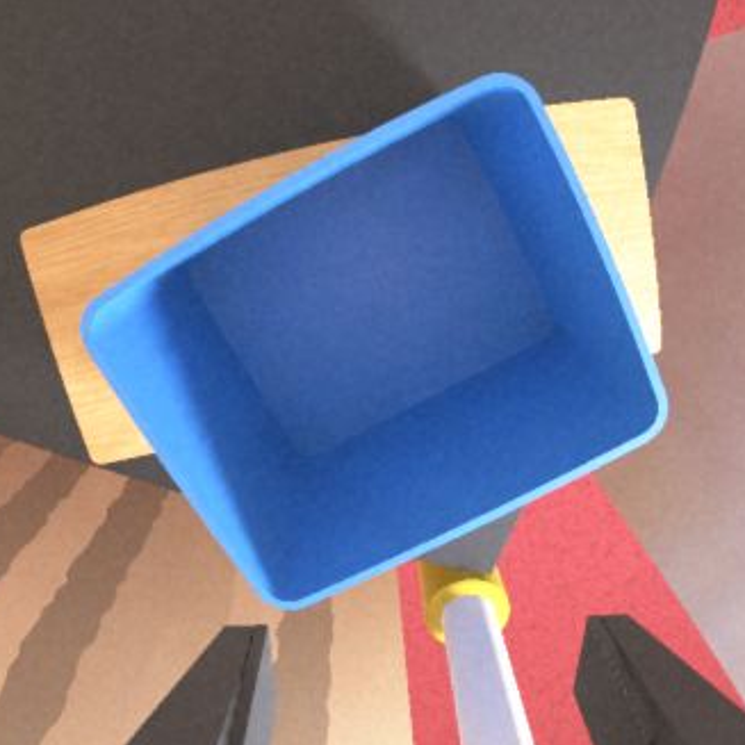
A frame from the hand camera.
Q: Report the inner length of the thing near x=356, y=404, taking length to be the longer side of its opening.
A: ~0.265 meters
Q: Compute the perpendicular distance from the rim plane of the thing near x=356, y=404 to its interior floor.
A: ~0.227 meters
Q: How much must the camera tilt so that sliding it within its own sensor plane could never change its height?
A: ~17 deg
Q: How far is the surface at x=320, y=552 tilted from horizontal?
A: ~90 deg
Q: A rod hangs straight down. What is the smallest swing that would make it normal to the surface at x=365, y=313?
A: ~0 deg
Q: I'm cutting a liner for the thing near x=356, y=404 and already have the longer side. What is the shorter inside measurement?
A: ~0.214 meters
